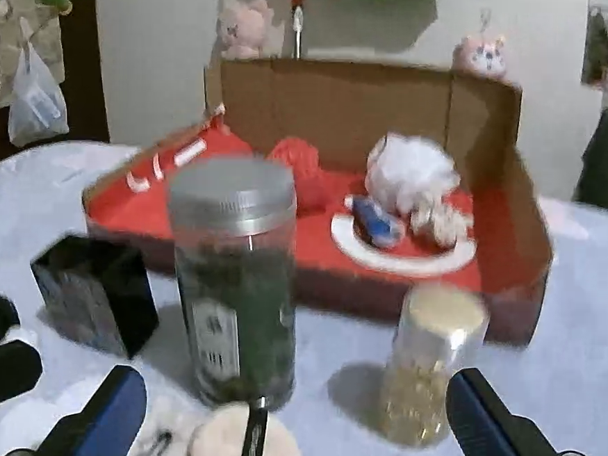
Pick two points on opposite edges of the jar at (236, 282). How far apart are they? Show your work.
True size ~ 5.1 cm
Endpoints: (178, 282), (292, 282)
Size in the image = 292 - 178 = 114 px
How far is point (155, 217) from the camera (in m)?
0.39
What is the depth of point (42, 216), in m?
0.44
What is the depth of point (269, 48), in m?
1.30
